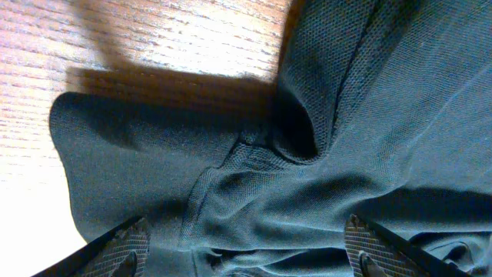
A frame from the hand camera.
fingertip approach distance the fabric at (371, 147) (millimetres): 40
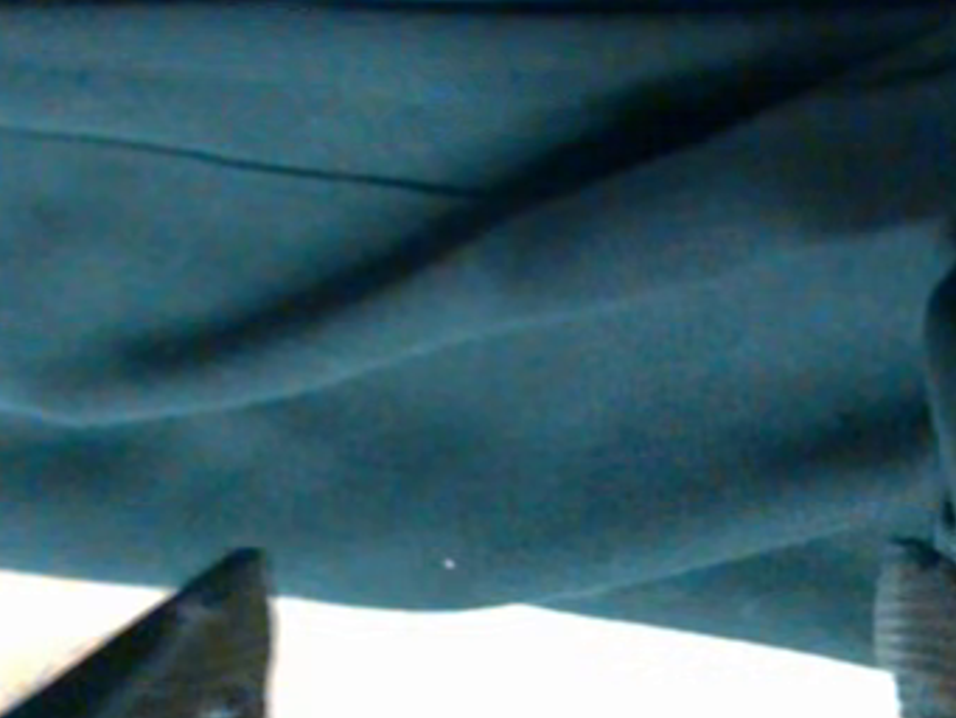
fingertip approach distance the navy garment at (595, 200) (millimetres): 72
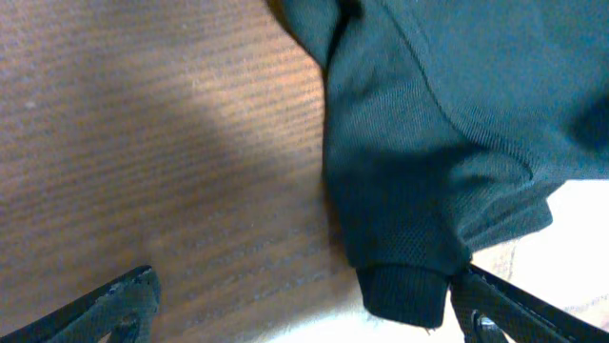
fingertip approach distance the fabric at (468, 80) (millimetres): 69
